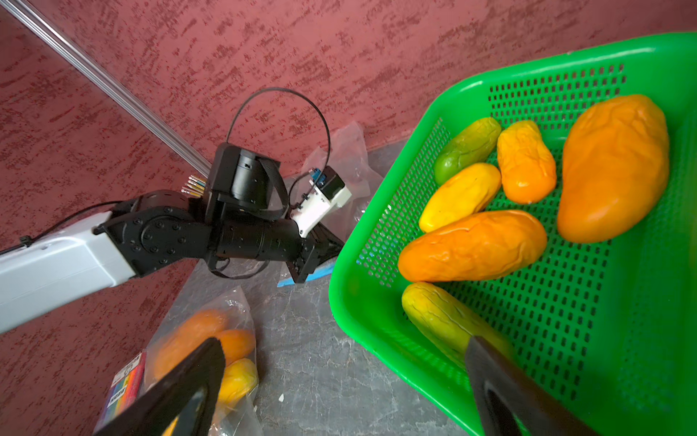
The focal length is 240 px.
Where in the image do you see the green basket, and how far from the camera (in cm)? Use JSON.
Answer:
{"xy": [565, 64], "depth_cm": 28.2}

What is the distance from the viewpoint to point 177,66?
0.577 m

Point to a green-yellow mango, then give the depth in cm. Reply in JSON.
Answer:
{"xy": [441, 317], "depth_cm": 23.6}

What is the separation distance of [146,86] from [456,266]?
2.763 ft

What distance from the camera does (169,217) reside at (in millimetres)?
244

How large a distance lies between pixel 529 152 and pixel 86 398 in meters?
0.984

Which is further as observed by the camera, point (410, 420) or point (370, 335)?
point (410, 420)

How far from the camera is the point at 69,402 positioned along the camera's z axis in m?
0.549

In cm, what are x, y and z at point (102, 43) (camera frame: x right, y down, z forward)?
(-57.8, -37.8, 58.3)

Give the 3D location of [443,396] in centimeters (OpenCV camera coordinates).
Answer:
(6.9, 11.8, 16.9)

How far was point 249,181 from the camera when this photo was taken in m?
0.280

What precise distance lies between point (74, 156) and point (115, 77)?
222 millimetres

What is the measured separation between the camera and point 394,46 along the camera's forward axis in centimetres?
42.8

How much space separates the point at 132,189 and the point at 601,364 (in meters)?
0.957

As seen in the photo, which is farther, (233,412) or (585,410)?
(233,412)

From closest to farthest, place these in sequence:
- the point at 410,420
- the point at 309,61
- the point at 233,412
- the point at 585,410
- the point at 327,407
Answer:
the point at 585,410
the point at 410,420
the point at 327,407
the point at 233,412
the point at 309,61

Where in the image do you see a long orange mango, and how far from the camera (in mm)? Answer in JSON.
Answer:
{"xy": [471, 245], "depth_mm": 245}

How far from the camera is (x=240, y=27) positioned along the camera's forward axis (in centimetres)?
46.9

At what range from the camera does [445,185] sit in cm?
32.1

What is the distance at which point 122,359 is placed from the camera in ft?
2.058
